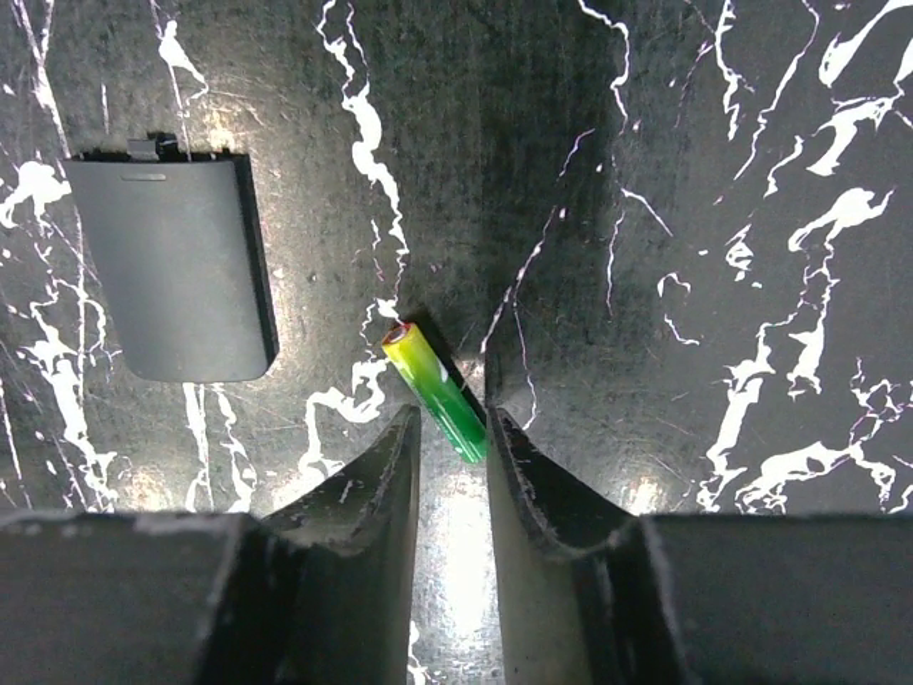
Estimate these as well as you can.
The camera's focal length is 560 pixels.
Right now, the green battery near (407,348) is 1.0 inches from the gripper tips.
